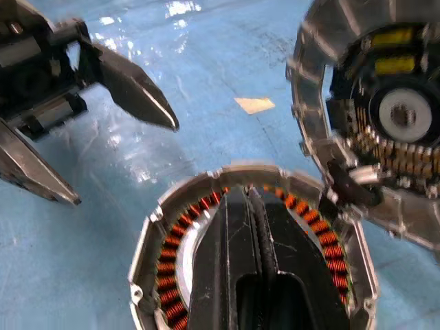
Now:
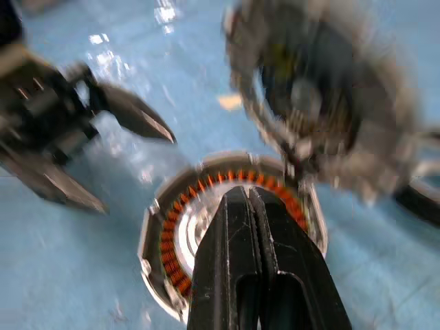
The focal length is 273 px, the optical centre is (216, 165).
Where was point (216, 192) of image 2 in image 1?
hidden
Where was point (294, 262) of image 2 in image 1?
on the gripper
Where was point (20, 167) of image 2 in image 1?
out of view
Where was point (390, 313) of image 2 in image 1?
out of view
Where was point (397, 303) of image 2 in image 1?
out of view
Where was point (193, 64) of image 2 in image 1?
[211, 60]
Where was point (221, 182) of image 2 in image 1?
hidden
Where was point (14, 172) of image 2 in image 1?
out of view
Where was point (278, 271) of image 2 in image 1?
on the gripper
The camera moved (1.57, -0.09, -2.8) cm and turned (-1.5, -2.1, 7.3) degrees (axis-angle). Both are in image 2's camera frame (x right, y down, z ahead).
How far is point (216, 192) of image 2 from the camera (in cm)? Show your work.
In image 1: hidden, so can't triangulate
Estimated depth ≈ 14.4 cm
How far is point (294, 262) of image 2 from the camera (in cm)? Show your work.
In image 1: it moves with the camera, so can't triangulate
Estimated depth ≈ 6.1 cm
